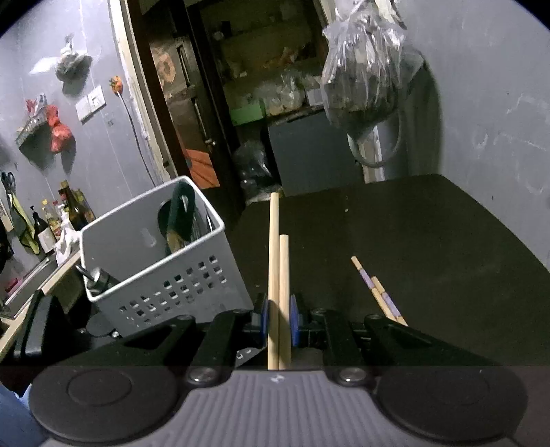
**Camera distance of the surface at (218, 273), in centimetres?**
18.6cm

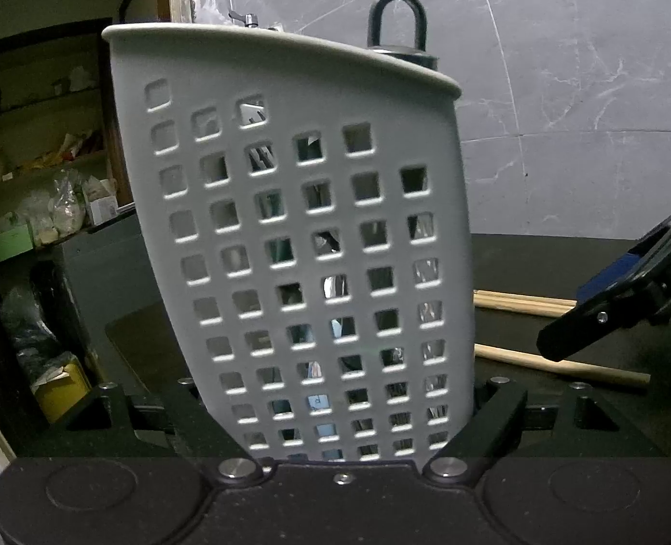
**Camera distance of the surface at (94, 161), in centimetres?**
151.8cm

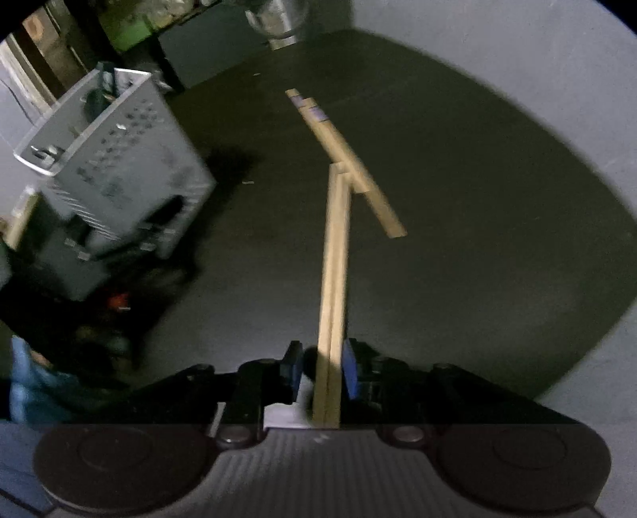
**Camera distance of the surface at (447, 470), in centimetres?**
4.2cm

